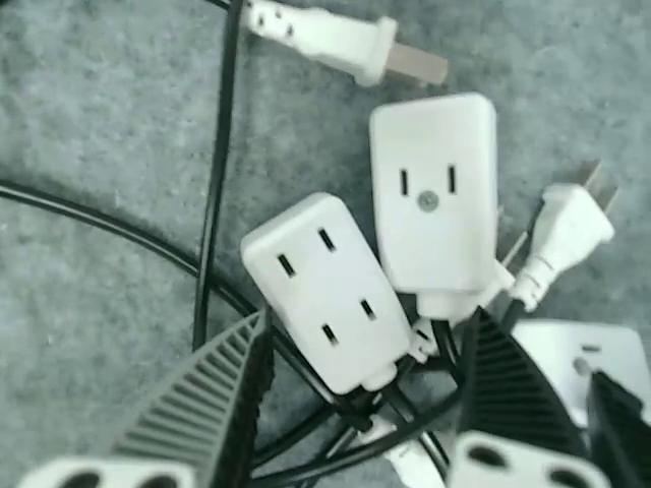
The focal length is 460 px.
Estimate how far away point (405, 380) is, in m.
0.155
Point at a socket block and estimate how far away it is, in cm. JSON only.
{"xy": [320, 291], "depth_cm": 11.8}
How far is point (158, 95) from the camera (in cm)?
12.0
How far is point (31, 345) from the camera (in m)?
0.124
